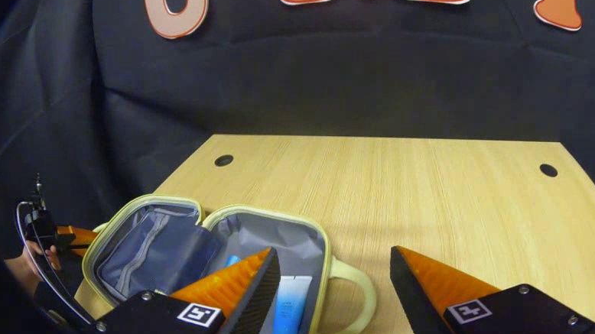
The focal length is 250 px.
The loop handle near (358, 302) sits 292 millimetres from the camera.
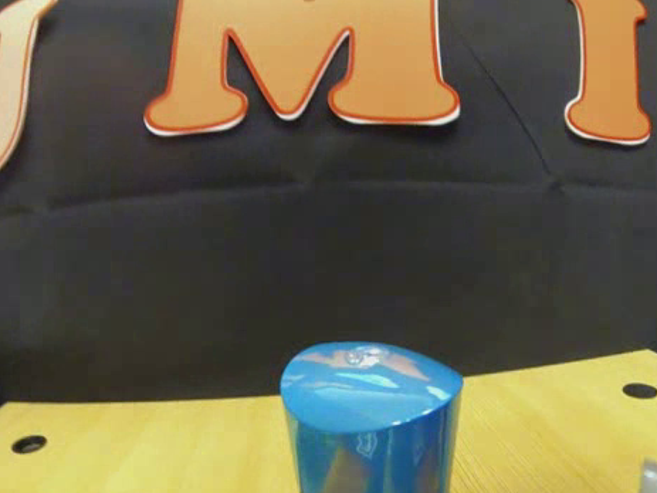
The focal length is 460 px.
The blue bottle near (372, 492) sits 81 millimetres from the camera.
